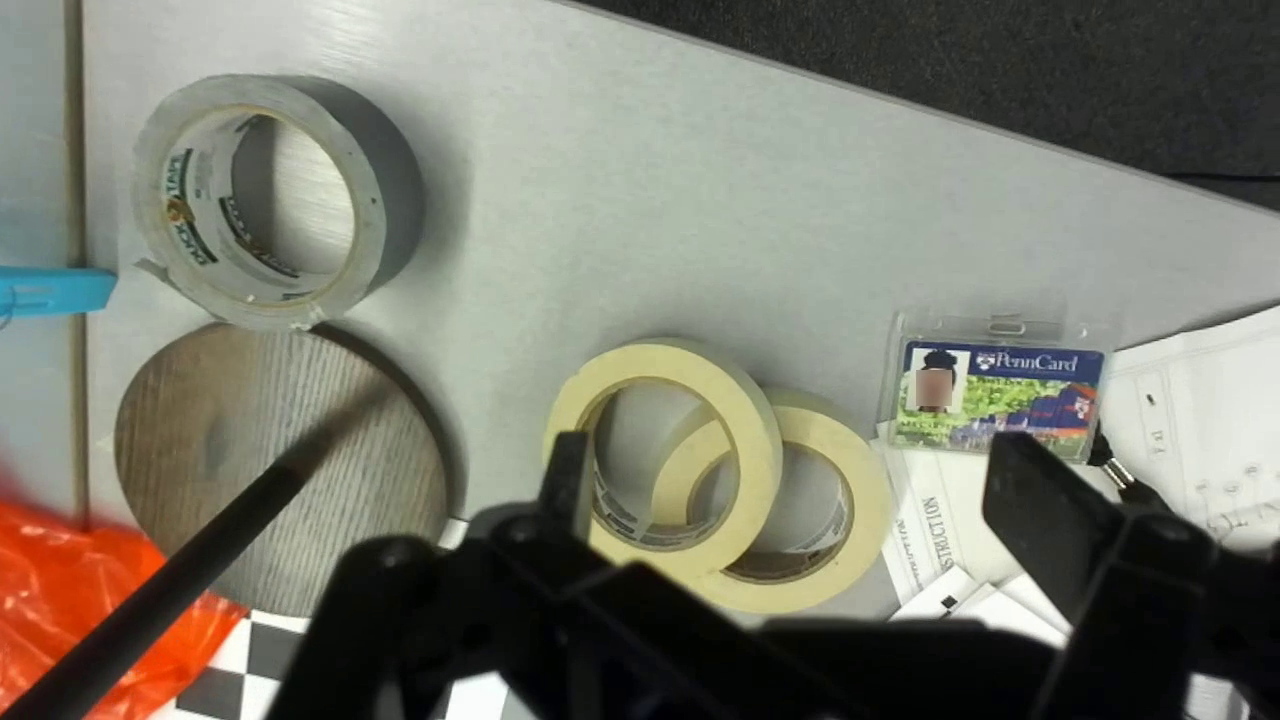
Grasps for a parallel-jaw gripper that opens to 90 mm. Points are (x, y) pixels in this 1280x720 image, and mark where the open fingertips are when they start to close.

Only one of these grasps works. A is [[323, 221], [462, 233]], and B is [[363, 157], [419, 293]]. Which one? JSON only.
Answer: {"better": "A", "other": "finger_hits_object"}

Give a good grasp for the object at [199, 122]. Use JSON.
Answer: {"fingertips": [[318, 256], [348, 331]]}

